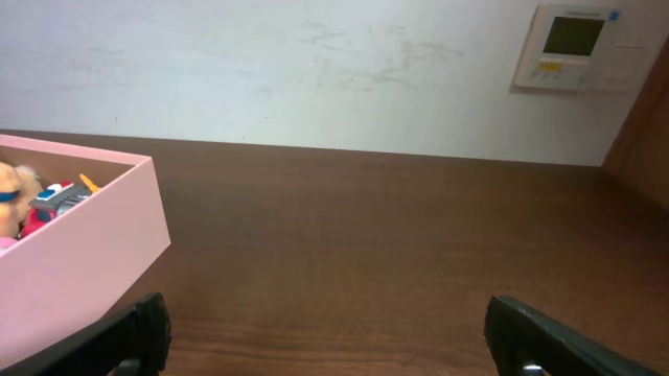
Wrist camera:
Straight-line distance, the wall-mounted control panel at [574, 46] to the container at [72, 260]?
A) 225 centimeters
B) 69 centimeters
C) 39 centimeters
D) 125 centimeters
B
Find the depth of point [424, 174].
A) 57 centimeters
B) 117 centimeters
A
Find the difference in distance from the camera, the wall-mounted control panel at [574, 46] versus point [261, 295].
A) 42 centimeters
B) 60 centimeters
C) 30 centimeters
D) 21 centimeters
D
